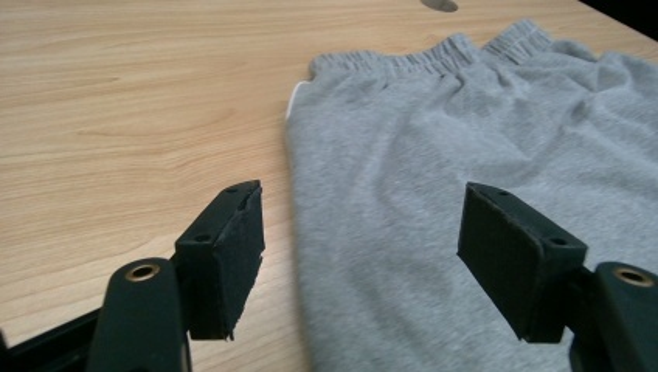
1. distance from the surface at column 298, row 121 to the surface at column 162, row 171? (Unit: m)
0.090 metres
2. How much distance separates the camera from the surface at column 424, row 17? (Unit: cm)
40.0 centimetres
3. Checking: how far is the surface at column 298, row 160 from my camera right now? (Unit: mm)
199 millimetres
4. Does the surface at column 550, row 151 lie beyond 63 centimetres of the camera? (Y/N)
N
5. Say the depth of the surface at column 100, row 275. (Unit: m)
0.161 metres
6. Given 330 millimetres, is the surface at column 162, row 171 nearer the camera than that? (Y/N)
Y
